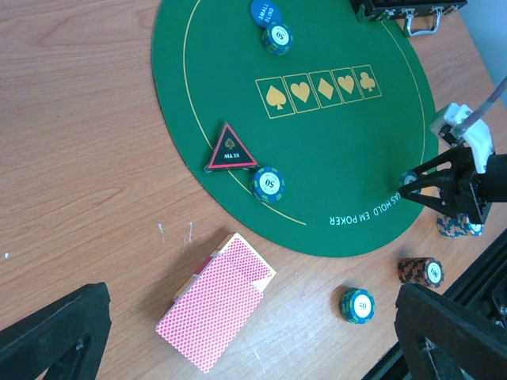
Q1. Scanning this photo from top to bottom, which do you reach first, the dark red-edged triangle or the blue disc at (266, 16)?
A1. The blue disc.

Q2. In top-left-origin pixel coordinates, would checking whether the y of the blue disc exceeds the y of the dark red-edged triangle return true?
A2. No.

